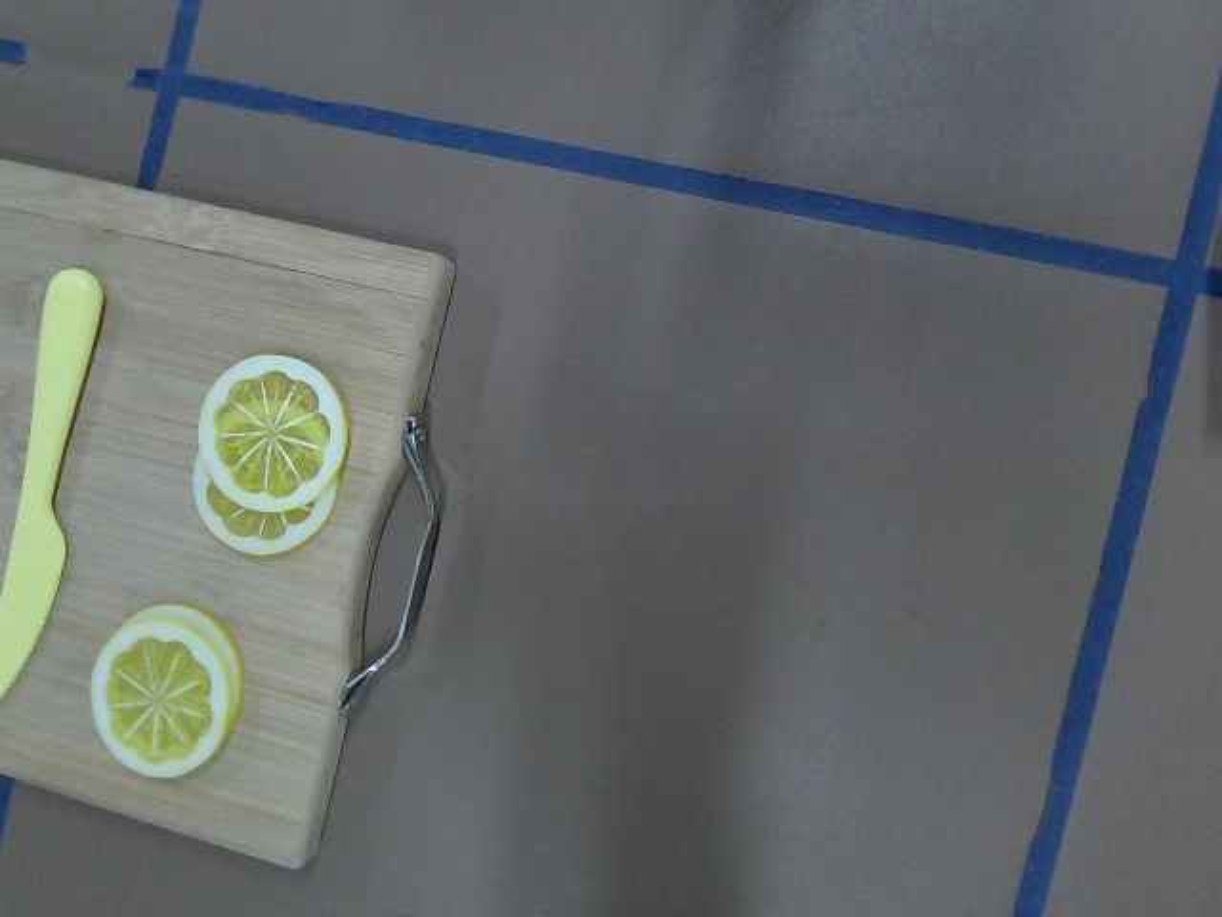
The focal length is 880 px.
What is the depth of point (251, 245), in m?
0.336
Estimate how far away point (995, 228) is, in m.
0.313
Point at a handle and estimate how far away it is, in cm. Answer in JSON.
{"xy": [73, 291], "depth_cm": 33.9}
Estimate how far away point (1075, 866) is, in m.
0.304
